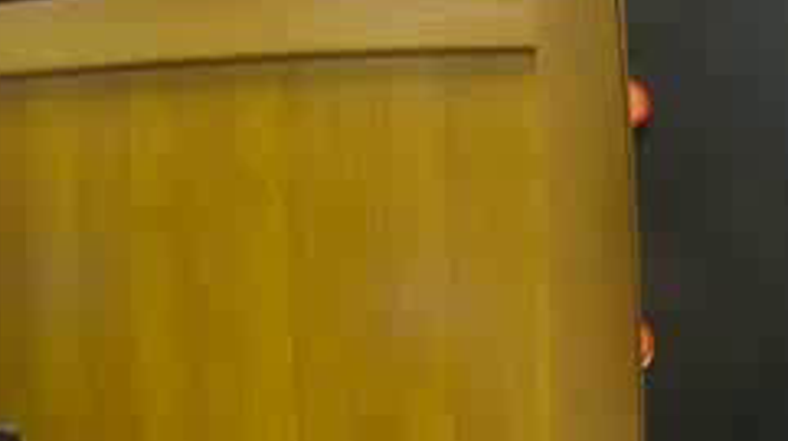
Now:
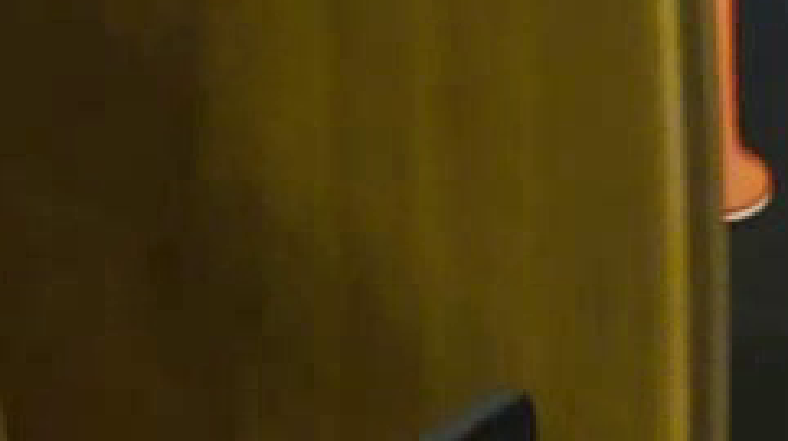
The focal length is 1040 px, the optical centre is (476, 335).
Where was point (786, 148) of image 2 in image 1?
[670, 307]
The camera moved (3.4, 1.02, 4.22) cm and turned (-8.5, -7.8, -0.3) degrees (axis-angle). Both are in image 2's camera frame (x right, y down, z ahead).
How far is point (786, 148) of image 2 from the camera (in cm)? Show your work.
In image 1: (670, 307)
Lens distortion: too large to triangulate
Depth ≈ 94.1 cm
